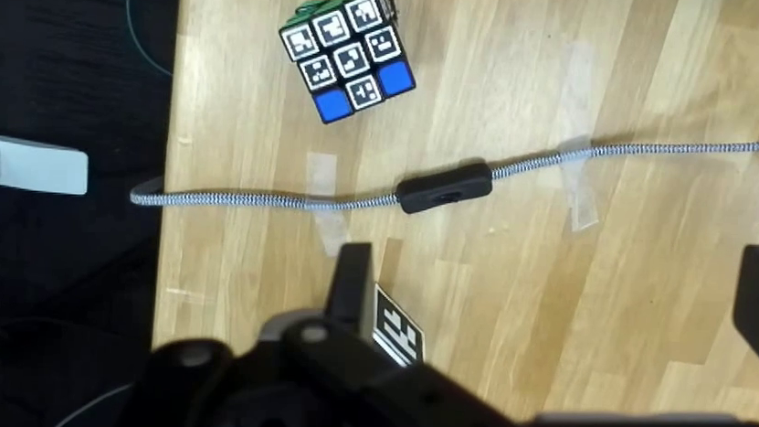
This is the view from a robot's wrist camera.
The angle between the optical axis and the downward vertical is 24 deg.
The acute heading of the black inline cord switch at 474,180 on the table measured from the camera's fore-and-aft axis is 70 deg.
